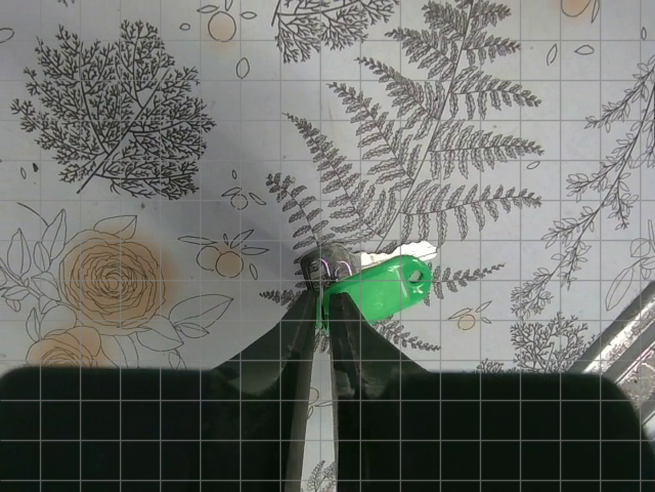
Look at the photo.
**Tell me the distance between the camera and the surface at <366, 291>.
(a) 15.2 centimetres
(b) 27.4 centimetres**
(a) 15.2 centimetres

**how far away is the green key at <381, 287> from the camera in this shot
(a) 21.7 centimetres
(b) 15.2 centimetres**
(b) 15.2 centimetres

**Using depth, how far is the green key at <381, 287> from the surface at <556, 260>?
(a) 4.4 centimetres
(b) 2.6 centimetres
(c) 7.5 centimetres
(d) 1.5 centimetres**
(c) 7.5 centimetres

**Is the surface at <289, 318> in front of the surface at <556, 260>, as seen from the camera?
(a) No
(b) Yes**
(b) Yes

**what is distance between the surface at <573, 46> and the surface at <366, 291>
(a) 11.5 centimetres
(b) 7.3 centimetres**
(a) 11.5 centimetres

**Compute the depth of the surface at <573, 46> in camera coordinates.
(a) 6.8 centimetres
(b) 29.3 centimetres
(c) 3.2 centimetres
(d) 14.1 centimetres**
(d) 14.1 centimetres

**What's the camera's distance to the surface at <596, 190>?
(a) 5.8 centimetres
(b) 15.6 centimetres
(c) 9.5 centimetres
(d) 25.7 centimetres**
(b) 15.6 centimetres

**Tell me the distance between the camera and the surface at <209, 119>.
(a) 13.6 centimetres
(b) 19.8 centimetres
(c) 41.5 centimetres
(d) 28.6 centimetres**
(a) 13.6 centimetres

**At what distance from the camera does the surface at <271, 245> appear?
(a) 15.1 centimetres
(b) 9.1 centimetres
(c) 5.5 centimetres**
(a) 15.1 centimetres

